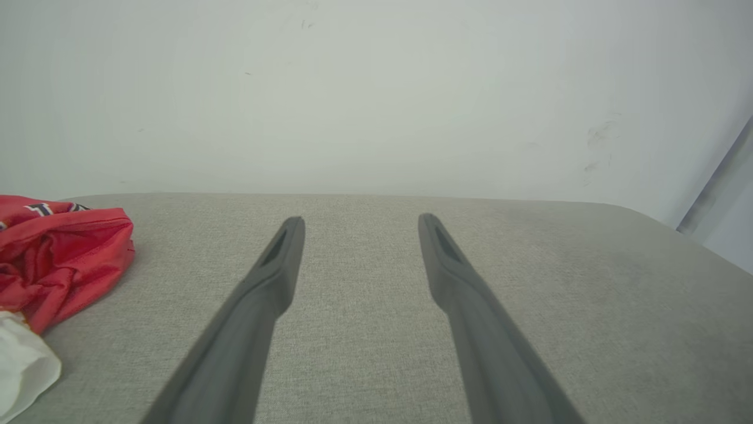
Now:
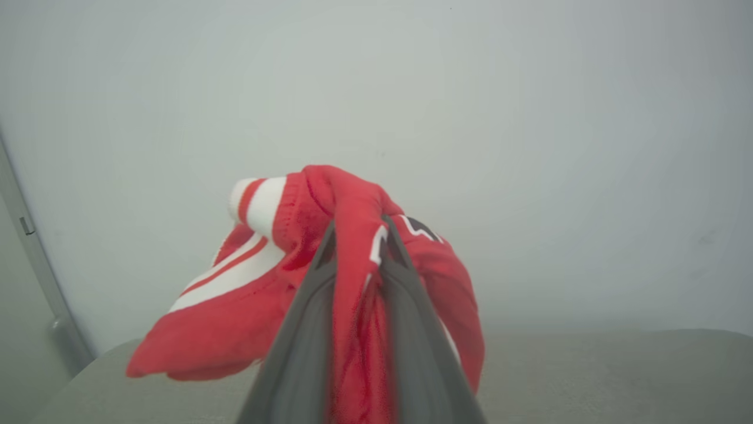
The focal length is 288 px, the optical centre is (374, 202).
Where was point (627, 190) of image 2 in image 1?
[529, 74]
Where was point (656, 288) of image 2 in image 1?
[552, 170]
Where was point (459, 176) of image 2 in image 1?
[380, 49]
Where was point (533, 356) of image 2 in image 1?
[434, 198]
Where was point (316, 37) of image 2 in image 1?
out of view
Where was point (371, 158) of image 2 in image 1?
[293, 24]
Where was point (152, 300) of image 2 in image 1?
[79, 180]
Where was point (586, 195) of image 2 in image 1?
[494, 76]
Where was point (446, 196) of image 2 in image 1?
[368, 70]
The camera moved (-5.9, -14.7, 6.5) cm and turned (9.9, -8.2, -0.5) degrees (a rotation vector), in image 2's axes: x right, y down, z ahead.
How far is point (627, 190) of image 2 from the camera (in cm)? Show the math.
Match in image 1: (529, 74)
Lens distortion: too large to triangulate
Depth ≈ 53.3 cm
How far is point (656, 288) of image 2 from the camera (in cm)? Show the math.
Match in image 1: (552, 170)
Lens distortion: too large to triangulate
Depth ≈ 60.4 cm
